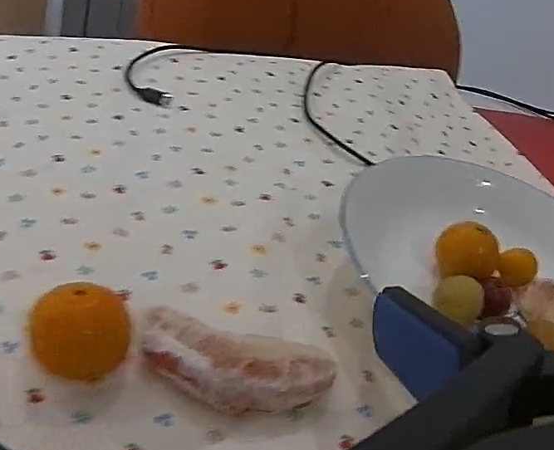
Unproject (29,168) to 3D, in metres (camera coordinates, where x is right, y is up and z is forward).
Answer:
(-0.148, 0.032, 0.349)

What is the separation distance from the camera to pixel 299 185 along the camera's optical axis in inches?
16.20

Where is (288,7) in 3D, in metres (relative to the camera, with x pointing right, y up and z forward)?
(0.019, 0.273, 0.748)

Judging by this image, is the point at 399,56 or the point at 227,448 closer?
the point at 227,448

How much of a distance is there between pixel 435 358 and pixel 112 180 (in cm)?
28.2

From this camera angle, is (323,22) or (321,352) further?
(323,22)

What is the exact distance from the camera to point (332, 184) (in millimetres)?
422

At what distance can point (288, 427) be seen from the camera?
254mm

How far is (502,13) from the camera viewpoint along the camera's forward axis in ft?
4.150

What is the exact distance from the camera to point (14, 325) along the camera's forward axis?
0.257 meters

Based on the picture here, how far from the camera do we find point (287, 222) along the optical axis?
372mm

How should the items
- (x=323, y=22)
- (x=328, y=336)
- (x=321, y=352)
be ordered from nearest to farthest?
(x=321, y=352) → (x=328, y=336) → (x=323, y=22)

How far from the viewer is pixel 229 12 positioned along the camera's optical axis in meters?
0.668

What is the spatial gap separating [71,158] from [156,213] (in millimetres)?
71

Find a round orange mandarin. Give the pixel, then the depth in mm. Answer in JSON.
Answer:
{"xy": [79, 330], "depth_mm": 231}

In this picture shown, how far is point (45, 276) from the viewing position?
287 mm

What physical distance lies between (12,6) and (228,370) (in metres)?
1.537

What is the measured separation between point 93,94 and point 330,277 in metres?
0.235
